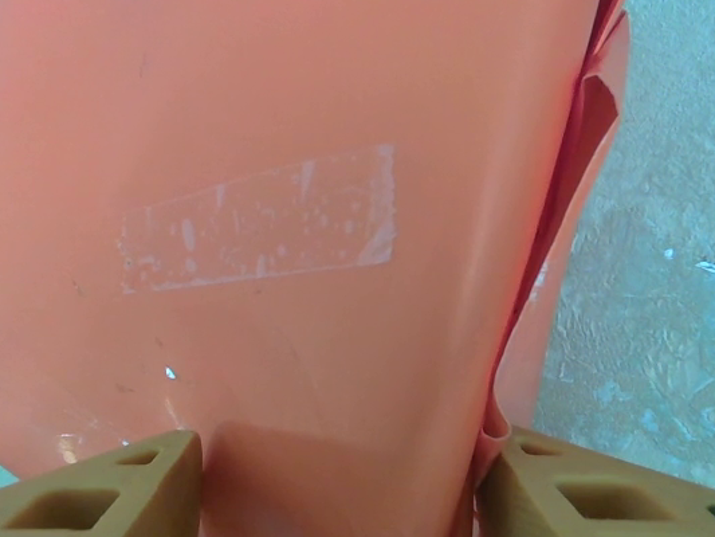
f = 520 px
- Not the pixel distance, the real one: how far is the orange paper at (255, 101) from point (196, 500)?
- 70mm
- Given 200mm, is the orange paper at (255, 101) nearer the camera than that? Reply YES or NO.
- YES
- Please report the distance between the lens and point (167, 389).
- 97mm
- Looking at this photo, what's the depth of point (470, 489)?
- 78mm
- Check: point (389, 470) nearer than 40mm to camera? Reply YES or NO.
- NO
